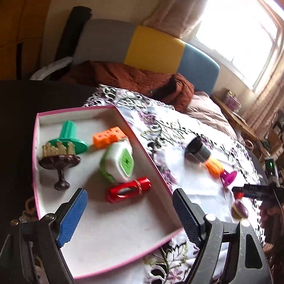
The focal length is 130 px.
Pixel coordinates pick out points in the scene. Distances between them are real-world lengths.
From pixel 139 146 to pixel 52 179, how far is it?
0.167 metres

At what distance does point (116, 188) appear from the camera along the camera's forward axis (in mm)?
179

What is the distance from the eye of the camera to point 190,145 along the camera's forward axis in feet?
1.136

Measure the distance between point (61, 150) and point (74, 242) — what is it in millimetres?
129

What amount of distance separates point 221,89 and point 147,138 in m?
1.451

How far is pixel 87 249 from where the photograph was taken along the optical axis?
4.82 inches

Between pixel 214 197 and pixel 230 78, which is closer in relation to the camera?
pixel 214 197

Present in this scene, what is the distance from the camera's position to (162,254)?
151mm

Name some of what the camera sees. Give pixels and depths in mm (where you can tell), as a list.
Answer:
- pink-rimmed box (132,155)
- red cylinder (128,190): 186 mm
- white-and-green bottle (119,161): 184 mm
- green spool (67,135): 200 mm

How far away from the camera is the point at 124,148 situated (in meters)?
0.203

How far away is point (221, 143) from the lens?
50.4 centimetres

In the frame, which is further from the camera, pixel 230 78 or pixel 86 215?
pixel 230 78

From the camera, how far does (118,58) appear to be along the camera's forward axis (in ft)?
2.640

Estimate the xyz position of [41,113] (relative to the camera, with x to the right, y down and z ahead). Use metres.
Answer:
(-0.214, -0.068, 0.227)

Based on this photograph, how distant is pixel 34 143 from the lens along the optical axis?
0.175m

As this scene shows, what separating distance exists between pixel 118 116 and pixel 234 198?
402 millimetres

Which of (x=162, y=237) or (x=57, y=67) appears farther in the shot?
(x=57, y=67)

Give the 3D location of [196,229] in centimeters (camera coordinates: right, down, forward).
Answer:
(3.4, 5.1, 6.3)
